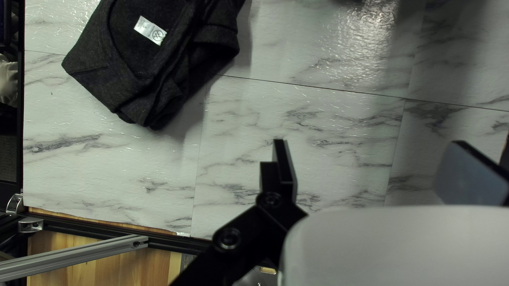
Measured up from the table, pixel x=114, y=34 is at 5.7 centimeters.
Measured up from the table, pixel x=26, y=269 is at 13.0 centimeters.
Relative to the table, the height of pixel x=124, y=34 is 6.0 centimeters.
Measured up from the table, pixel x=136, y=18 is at 6.5 centimeters.
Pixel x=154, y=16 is 6.5 centimeters above the table.
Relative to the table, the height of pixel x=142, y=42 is 6.2 centimeters.
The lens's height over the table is 44.5 centimeters.
